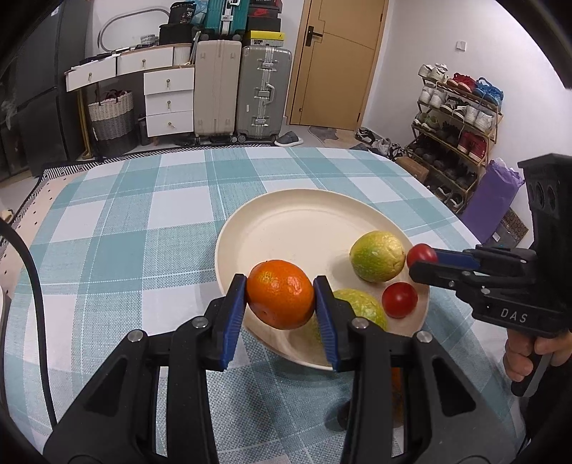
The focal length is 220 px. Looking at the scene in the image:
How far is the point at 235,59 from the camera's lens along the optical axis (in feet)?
3.67

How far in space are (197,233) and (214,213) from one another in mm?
36

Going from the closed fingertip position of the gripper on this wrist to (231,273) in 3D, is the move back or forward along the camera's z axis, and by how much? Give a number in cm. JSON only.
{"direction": "forward", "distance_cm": 4.0}

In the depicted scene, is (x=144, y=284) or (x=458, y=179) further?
(x=458, y=179)

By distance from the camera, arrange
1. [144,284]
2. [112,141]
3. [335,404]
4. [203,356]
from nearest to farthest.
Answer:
1. [203,356]
2. [335,404]
3. [144,284]
4. [112,141]

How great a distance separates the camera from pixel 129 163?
308mm

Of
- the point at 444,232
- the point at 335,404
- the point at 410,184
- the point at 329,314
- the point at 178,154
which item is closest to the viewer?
the point at 329,314

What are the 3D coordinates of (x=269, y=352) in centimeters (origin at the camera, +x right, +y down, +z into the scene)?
(-0.8, 9.4, 13.9)

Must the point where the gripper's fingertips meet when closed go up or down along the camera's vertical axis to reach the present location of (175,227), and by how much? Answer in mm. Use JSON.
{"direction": "up", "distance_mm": 30}

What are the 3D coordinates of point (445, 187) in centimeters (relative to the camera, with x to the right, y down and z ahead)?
(124.5, -26.8, 129.1)

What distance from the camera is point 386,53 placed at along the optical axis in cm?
163.7

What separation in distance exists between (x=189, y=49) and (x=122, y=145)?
2.660 feet

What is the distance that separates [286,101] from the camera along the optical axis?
6.240ft

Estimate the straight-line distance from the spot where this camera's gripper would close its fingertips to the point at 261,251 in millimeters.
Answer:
76

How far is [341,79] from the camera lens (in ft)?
6.09

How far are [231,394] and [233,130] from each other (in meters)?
1.61

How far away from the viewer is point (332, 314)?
0.267 feet

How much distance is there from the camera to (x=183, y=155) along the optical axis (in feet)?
1.12

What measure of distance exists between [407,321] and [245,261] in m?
0.15

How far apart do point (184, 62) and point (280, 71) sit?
0.66 m

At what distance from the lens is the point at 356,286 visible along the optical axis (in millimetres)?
190

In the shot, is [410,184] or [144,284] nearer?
[144,284]

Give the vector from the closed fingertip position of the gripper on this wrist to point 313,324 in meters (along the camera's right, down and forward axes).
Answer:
(0.025, 0.040, 0.018)

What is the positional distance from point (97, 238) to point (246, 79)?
1.44 meters

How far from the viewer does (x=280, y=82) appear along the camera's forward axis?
130.0 cm

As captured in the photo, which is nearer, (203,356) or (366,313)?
(203,356)

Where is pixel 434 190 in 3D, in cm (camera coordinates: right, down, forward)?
(116.6, -25.4, 135.1)
